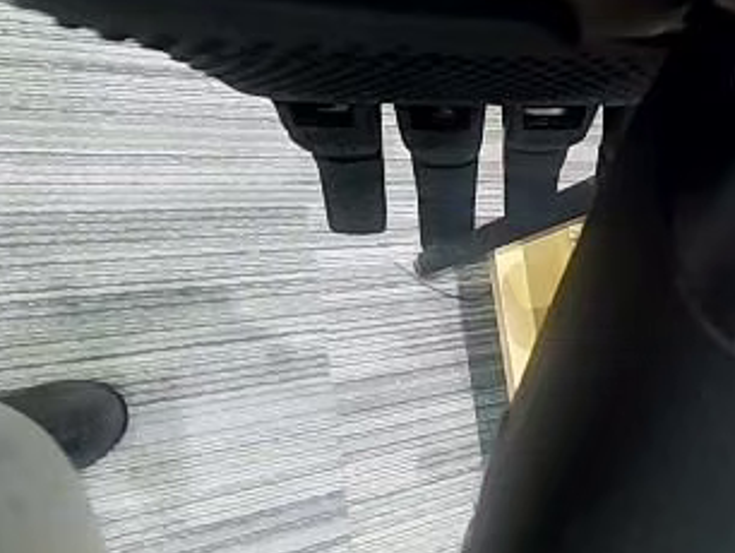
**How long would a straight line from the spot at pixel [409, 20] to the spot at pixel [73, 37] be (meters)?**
0.604

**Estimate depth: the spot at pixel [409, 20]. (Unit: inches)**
2.3

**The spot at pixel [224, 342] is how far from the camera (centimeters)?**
62.5

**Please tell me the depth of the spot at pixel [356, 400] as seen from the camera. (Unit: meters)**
0.663

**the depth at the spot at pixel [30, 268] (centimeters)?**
58.2

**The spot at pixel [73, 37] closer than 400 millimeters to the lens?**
no

